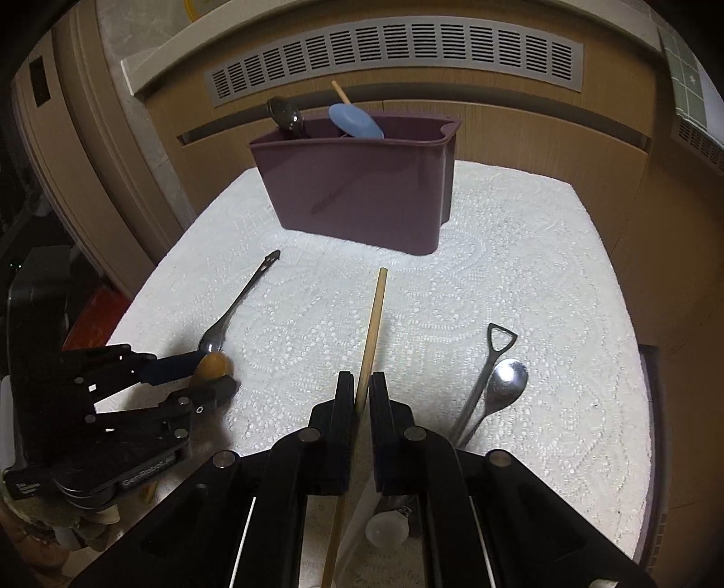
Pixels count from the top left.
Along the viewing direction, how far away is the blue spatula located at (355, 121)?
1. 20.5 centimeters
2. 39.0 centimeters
1
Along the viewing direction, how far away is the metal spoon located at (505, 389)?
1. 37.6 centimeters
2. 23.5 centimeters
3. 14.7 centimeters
3
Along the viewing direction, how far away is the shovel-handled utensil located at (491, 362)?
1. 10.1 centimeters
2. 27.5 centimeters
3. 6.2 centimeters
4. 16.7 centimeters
4
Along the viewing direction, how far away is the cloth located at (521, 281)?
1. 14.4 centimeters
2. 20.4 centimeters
2
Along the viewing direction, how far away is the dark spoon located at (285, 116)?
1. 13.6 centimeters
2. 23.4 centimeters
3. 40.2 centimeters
2
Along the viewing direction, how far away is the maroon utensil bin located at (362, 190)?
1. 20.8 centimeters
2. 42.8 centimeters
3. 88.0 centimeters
1
